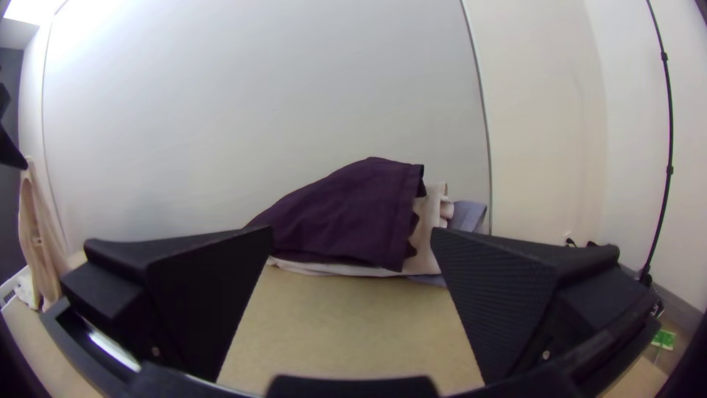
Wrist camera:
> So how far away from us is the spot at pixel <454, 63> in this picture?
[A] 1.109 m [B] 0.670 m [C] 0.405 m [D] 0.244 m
B
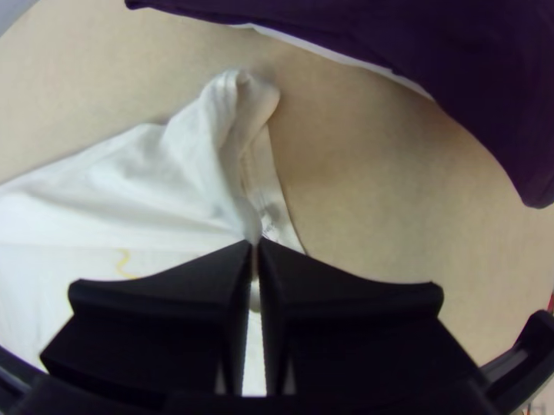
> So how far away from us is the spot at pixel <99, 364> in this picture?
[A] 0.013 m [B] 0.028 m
B
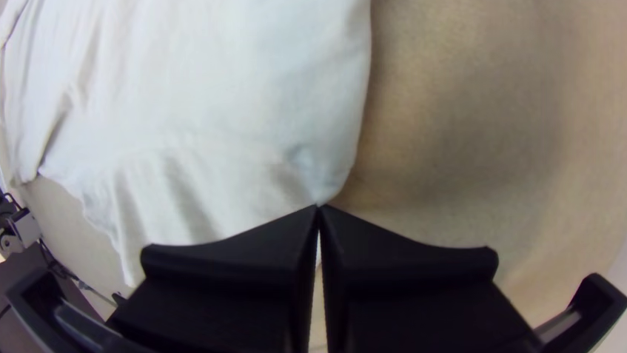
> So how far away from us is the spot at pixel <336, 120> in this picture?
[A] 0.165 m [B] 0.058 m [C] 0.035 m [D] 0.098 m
D
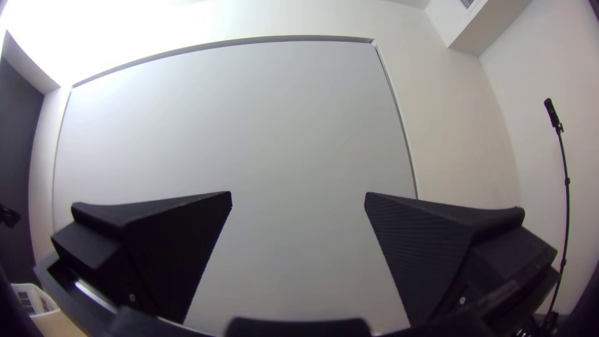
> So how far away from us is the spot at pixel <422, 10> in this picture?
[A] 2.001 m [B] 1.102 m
B
